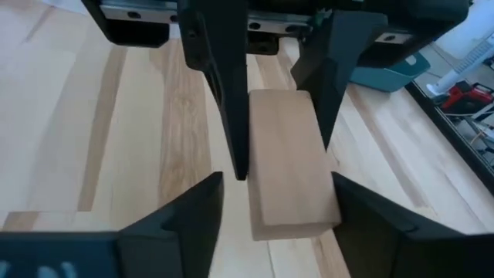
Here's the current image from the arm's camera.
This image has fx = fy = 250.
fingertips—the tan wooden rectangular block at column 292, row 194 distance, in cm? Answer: ~2.4 centimeters
